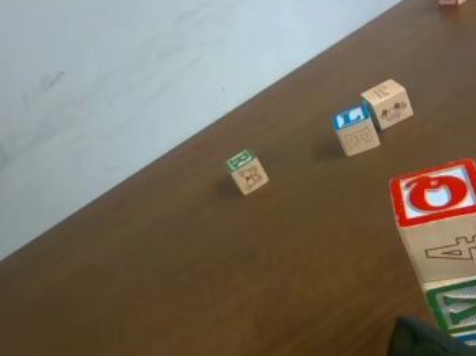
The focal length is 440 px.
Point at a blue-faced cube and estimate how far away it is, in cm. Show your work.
Position in the image: (354, 124)
Edges: (348, 109), (363, 149)
Span in the image = sqrt((363 - 348)^2 + (149 - 109)^2) = 43 px
Physical span: about 4.0 cm
Depth = focal length * physical span / span in the image = 440 * 4.0 / 43 = 40.9 cm
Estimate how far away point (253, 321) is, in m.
0.318
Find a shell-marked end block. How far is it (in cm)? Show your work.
Position in the image: (245, 169)
Edges: (237, 155), (257, 188)
Span in the image = sqrt((257 - 237)^2 + (188 - 155)^2) = 39 px
Physical span: about 3.8 cm
Depth = focal length * physical span / span in the image = 440 * 3.8 / 39 = 42.9 cm
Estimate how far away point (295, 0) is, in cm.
58.7
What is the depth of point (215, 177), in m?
0.510
